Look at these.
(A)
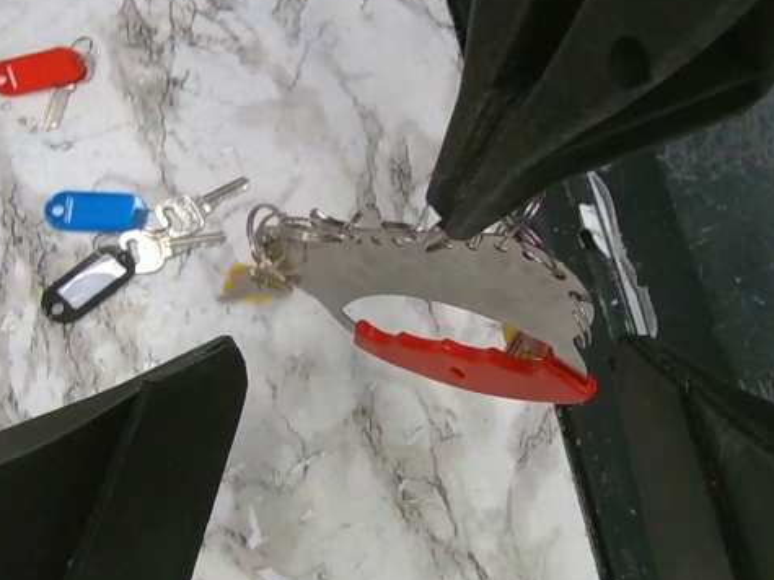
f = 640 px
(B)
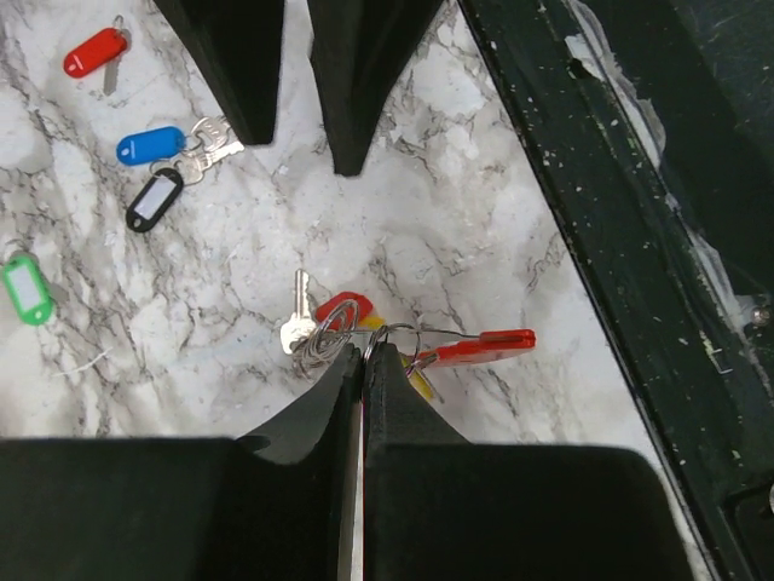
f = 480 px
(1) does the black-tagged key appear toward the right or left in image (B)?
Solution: left
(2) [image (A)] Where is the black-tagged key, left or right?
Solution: left
